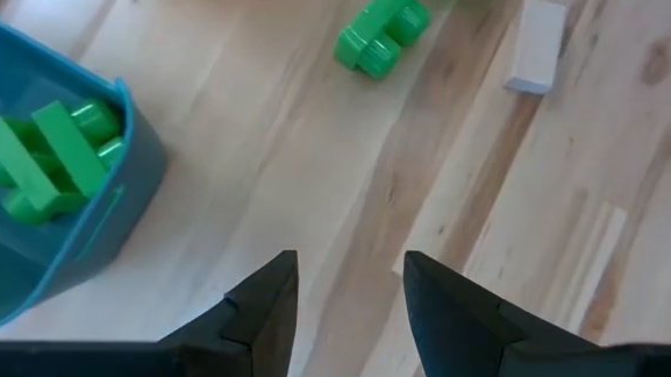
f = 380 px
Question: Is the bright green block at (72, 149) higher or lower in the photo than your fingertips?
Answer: Higher.

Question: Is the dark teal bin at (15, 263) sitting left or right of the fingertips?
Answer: Left.

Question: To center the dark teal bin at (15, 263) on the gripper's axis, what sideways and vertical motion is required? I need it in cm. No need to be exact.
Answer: Left by 22 centimeters; down by 7 centimeters.

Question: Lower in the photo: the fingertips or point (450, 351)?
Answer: Point (450, 351).

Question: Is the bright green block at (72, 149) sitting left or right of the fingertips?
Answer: Left.

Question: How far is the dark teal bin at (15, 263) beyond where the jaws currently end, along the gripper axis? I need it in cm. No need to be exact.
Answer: 12 centimeters.

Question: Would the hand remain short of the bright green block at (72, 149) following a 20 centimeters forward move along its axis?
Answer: No.

